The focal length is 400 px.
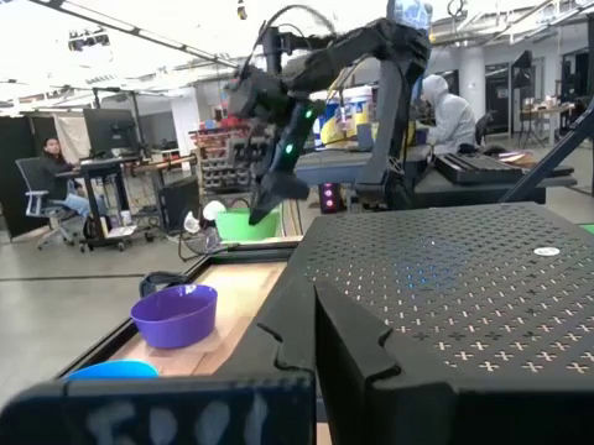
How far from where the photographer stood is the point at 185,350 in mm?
429

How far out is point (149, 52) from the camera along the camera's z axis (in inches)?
163.81

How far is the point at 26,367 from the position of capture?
1972 mm

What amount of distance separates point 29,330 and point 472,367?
9.217ft

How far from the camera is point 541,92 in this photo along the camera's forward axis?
4.03 metres

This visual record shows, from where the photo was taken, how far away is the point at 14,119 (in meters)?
3.79

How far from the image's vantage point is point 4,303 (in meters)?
2.75

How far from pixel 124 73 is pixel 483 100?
3775mm

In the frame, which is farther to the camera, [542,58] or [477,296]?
[542,58]

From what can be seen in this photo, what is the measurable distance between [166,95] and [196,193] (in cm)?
151.4

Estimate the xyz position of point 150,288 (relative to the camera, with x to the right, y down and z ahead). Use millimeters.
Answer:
(-224, 101, 600)

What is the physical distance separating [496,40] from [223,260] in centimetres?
437.1

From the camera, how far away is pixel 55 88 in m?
4.19

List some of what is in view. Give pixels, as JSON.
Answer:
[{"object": "bowl", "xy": [250, 225]}]

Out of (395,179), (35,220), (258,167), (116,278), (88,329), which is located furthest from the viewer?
(35,220)

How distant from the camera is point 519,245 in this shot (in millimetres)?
298

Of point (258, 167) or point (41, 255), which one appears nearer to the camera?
point (258, 167)

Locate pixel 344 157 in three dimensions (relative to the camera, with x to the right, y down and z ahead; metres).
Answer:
(0.124, -0.171, 1.064)
